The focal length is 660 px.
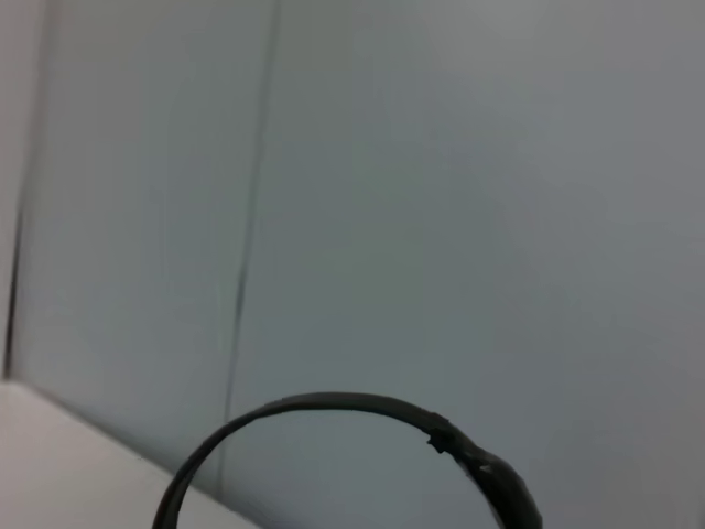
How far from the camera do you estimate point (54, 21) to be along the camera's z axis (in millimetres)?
760

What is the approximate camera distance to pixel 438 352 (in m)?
0.456

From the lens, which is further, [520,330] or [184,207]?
[184,207]

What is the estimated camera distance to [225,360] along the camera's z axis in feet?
1.956

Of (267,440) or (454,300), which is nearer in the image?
(454,300)

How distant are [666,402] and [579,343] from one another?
2.17 inches

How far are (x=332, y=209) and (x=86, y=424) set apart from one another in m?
0.394

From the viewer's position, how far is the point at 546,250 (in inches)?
15.99

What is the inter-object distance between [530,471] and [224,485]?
0.985 ft

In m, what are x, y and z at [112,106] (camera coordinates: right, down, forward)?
(-0.255, -0.165, 0.694)

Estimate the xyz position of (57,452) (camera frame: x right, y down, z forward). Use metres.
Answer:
(-0.285, 0.176, 0.635)

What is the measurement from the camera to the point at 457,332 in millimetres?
447

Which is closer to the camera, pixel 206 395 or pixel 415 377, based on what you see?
pixel 415 377

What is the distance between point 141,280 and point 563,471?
1.461 ft

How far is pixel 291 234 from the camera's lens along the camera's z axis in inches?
21.48

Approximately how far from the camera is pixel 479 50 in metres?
0.435

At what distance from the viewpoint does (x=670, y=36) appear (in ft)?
1.184

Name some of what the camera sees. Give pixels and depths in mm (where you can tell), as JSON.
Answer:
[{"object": "pale panelled wall", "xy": [463, 198], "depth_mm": 443}, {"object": "handle", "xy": [332, 407]}]
